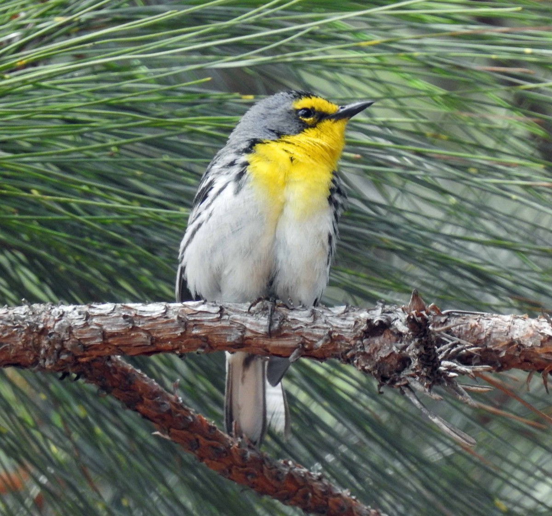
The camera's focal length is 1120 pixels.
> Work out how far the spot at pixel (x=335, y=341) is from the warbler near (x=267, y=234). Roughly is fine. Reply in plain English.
Just about 8 cm.
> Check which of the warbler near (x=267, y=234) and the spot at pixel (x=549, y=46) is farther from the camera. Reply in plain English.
The warbler near (x=267, y=234) is the farther one.
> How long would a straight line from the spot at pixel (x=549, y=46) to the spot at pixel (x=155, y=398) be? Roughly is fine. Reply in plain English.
It's about 14 cm.
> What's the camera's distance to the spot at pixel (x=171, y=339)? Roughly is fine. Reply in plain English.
The camera is 29 cm from the spot at pixel (x=171, y=339).
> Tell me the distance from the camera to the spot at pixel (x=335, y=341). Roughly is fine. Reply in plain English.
Depth: 29 cm.
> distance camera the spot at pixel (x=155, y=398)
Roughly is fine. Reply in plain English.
30 cm from the camera.
